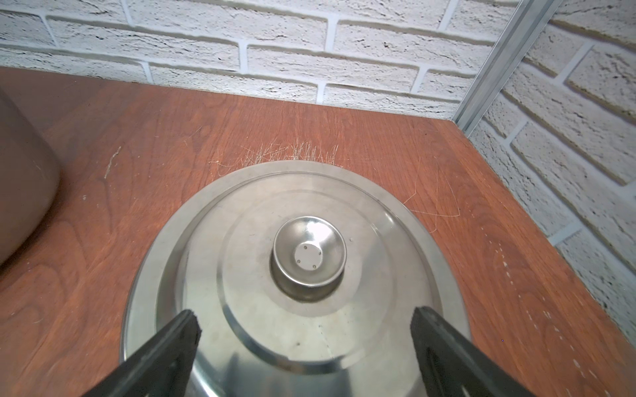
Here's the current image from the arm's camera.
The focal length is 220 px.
Going by the hand-eye camera, the hand must shift toward the round steel lid @ (305, 330) down.
To line the gripper up with the round steel lid @ (305, 330), it needs to move 0.3 centimetres left.
The fingertips would come level with the round steel lid @ (305, 330) after a forward move of 2.7 centimetres.
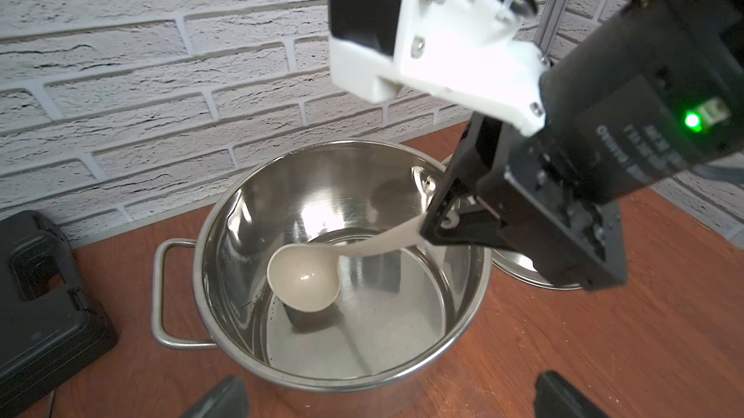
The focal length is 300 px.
To line the gripper up with the pot @ (343, 359), it needs to move 5.8 centimetres left.
The fingertips would come level with the pot @ (343, 359) after a forward move of 18.3 centimetres.
